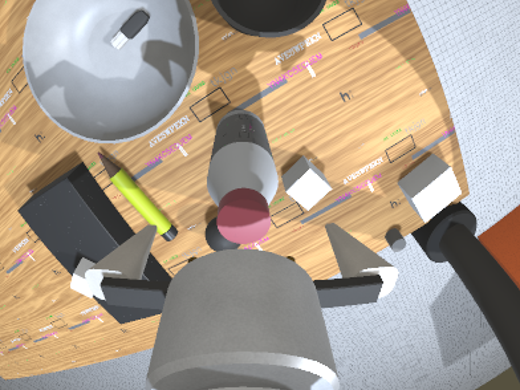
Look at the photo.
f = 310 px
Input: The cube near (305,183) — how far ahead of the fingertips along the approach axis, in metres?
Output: 0.131
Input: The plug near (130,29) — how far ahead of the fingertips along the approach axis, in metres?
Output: 0.142
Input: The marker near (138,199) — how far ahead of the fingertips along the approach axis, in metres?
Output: 0.146
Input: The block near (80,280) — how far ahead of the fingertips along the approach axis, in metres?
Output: 0.094
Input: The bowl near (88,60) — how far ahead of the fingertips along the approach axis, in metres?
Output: 0.156
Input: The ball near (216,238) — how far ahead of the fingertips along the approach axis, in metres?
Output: 0.126
